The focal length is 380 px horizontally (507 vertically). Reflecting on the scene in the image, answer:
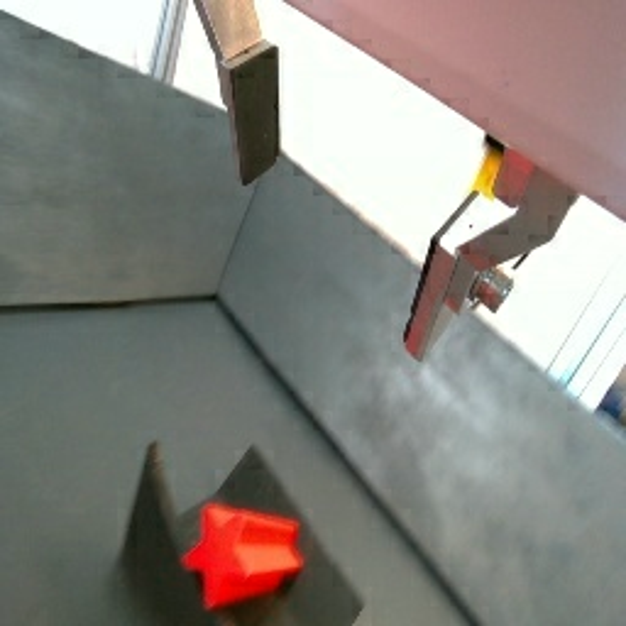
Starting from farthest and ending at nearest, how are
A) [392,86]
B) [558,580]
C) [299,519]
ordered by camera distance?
[392,86], [558,580], [299,519]

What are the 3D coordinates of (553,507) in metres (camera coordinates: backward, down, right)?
(-0.356, 0.135, 0.233)

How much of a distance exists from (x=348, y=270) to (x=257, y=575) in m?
0.343

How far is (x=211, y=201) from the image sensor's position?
515 mm

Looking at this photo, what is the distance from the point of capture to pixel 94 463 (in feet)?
0.908

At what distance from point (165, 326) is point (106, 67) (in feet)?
0.731

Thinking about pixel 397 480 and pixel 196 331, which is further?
pixel 196 331

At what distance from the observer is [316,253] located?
51.3 cm

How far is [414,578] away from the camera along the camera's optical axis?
1.122 ft

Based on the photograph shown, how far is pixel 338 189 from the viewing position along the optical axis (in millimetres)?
629

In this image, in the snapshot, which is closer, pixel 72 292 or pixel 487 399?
pixel 72 292

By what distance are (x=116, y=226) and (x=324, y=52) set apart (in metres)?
0.421

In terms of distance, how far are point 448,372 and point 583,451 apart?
0.136m

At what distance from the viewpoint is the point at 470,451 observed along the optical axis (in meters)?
0.386

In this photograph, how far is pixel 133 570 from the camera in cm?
23.4

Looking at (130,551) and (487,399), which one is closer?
(130,551)

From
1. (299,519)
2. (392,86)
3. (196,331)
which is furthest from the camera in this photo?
(392,86)

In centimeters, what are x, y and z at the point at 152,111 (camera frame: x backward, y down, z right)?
(-45.5, -18.4, -18.3)

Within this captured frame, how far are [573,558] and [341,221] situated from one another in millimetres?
375

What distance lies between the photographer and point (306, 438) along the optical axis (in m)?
0.408

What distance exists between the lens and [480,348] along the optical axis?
1.411 feet

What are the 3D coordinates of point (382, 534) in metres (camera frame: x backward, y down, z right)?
(-0.361, 0.155, 0.073)

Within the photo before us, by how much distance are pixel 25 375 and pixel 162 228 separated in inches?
7.77
